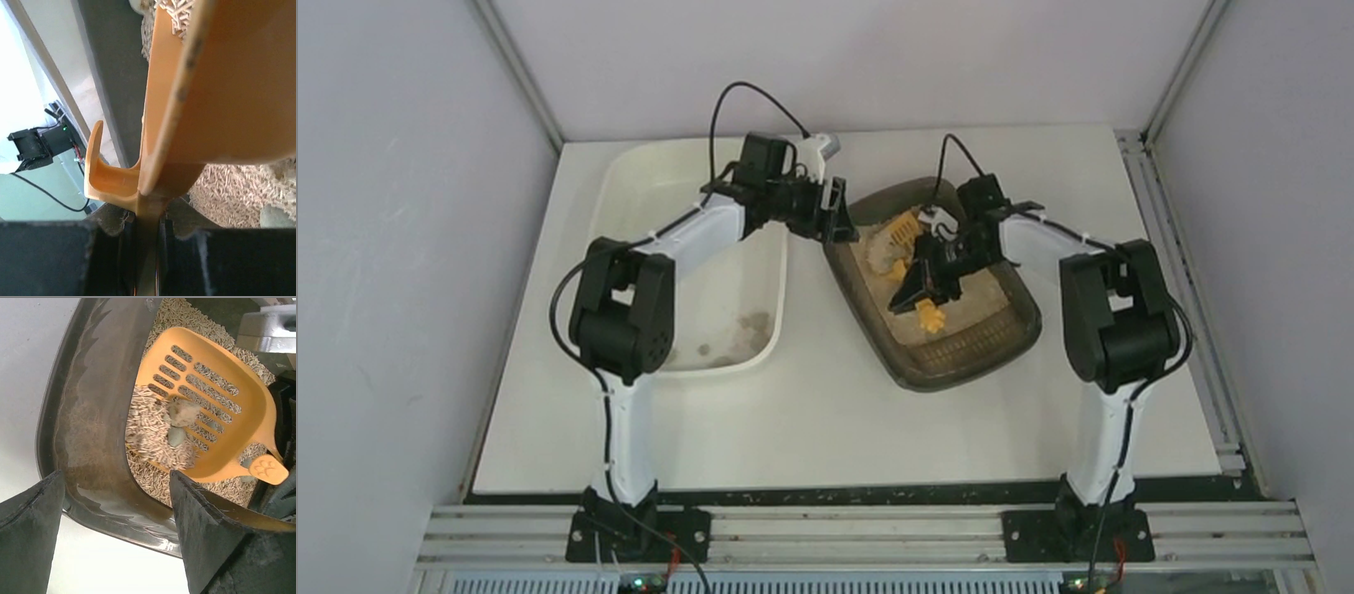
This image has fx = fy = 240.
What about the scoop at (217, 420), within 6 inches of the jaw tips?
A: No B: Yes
B
